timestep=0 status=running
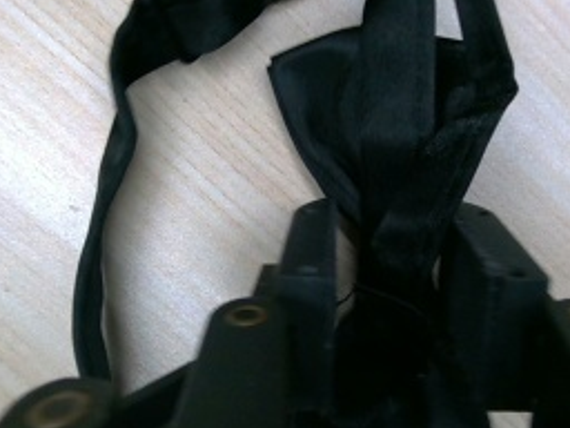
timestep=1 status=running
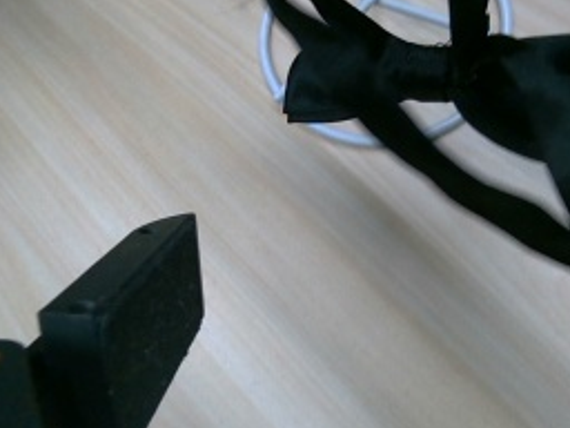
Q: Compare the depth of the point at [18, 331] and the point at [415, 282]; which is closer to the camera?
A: The closer one is the point at [415, 282].
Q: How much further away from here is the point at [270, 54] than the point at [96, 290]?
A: About 201 millimetres further away.
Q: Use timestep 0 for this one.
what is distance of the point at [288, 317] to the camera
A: Depth: 73 millimetres.
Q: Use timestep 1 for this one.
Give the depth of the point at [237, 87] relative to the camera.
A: About 273 millimetres.
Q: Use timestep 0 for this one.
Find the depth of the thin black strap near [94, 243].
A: Looks like 112 millimetres.
